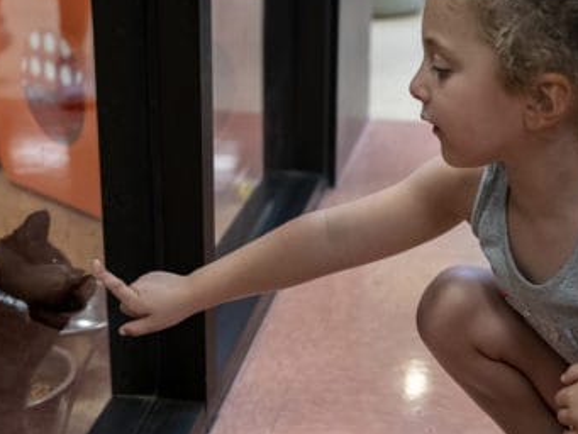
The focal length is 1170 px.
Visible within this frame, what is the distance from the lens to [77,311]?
48.1 inches

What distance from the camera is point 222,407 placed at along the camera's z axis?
135 cm

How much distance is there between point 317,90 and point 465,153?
3.90 ft

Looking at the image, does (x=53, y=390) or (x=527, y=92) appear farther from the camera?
(x=53, y=390)

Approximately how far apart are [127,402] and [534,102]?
23.4 inches

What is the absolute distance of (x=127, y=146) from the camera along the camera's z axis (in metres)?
1.17

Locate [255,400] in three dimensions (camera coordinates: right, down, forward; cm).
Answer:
(-4, 22, 137)

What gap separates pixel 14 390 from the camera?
1165 mm

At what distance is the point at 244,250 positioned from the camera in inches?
40.3

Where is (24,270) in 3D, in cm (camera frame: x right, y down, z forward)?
(-27, 6, 122)

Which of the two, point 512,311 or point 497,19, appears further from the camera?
point 512,311

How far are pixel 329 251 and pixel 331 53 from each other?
1103 mm

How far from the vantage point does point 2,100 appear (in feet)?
5.71

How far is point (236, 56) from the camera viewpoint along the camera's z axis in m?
1.76

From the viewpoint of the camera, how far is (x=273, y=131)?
2.02 meters

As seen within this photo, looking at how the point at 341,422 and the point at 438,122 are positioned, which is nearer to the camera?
the point at 438,122

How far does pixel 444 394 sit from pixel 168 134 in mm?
477

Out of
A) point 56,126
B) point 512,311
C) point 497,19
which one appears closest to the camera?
point 497,19

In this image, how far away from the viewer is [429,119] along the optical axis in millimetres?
901

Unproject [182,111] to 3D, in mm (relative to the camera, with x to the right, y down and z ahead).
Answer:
(-103, -102, 1149)

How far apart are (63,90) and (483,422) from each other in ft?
2.21

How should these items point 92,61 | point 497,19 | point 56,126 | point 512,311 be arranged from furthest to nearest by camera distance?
point 56,126 > point 92,61 > point 512,311 > point 497,19

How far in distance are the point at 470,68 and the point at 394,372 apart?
2.08 feet
